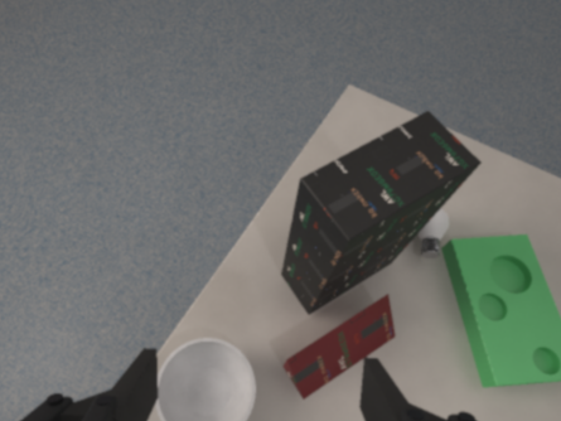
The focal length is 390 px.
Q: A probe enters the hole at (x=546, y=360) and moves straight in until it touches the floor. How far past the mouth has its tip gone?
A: 0.8 cm.
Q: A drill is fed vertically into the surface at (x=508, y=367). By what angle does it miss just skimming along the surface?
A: 90 deg.
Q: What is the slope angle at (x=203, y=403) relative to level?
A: 0 deg.
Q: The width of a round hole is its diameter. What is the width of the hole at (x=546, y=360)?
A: 2.3 cm.
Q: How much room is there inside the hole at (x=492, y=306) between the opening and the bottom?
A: 0.6 cm.
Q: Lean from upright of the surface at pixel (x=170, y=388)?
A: 37 deg.
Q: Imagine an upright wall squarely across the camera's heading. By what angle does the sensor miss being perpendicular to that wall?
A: 29 deg.
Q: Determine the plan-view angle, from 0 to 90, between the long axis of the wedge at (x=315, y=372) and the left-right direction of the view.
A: 33 deg.
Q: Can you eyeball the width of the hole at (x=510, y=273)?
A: 3.9 cm.
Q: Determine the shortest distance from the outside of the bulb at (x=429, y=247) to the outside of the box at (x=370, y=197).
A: 2.6 cm.
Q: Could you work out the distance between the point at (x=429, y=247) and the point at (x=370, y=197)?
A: 18.9 cm.
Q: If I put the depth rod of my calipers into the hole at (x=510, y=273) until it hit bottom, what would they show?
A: 1.0 cm.
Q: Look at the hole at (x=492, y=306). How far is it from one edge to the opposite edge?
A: 2.6 cm.
